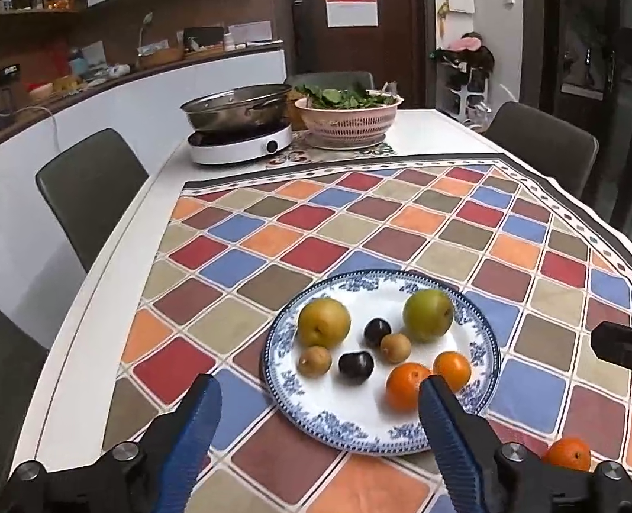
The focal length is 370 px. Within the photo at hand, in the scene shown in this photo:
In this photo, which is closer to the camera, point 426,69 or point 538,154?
point 538,154

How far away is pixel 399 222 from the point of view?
0.527 m

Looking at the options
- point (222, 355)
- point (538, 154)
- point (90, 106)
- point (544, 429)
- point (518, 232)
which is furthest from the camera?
point (90, 106)

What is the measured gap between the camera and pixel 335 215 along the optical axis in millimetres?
555

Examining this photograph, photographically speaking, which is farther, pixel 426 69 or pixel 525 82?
pixel 426 69

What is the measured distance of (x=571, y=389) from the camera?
0.865 feet

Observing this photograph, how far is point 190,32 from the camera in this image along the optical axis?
5.673ft

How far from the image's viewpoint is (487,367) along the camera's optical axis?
28.7cm

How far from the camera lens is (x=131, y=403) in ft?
0.975

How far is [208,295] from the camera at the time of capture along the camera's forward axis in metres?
0.422

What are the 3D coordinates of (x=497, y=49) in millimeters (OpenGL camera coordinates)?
(1068, 1263, -1731)

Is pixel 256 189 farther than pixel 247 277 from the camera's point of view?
Yes

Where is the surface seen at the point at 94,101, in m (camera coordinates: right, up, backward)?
(-0.998, 0.725, -1.324)

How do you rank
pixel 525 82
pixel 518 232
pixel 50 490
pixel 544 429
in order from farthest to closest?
pixel 525 82, pixel 518 232, pixel 544 429, pixel 50 490

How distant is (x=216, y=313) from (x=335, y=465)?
220 mm

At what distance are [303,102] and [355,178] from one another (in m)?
0.306

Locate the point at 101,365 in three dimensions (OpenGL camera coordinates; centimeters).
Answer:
(-23.7, -11.5, -33.8)

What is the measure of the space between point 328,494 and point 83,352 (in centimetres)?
31.9

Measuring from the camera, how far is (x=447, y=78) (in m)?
2.040

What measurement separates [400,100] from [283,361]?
0.686 meters

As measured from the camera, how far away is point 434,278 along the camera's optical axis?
0.390 metres

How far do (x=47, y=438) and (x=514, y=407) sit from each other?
1.470 feet

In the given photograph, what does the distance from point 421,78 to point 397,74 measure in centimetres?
16.1
